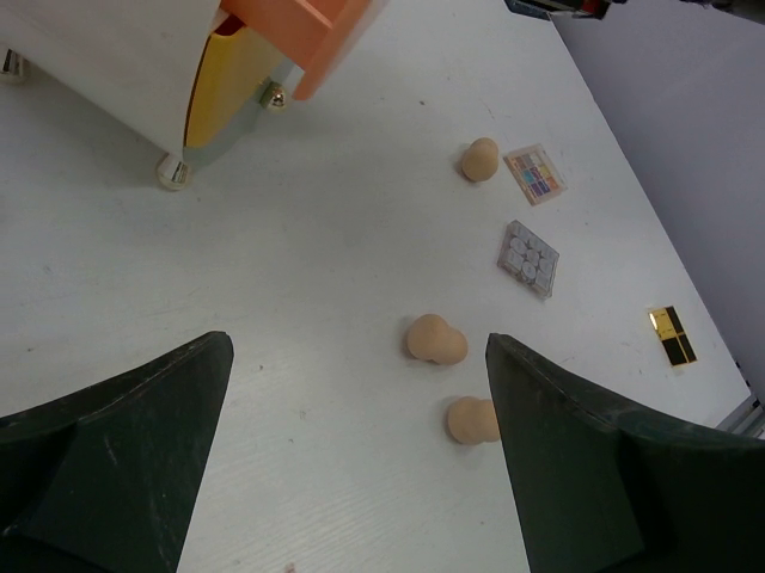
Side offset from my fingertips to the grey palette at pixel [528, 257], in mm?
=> right 173 mm
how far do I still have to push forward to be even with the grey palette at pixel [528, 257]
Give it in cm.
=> 27.2 cm
